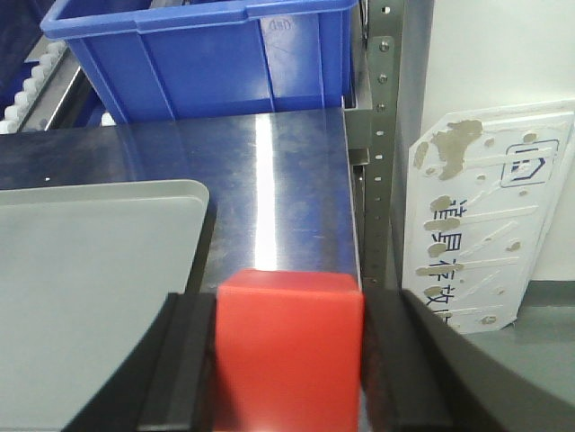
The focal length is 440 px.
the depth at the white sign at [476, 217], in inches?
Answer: 37.6
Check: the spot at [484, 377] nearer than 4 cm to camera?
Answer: no
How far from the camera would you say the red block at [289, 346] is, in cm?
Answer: 10.0
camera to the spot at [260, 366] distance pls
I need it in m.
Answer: 0.100
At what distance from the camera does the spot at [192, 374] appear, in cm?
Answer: 8.4
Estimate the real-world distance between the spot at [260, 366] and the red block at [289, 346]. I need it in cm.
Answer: 0.8
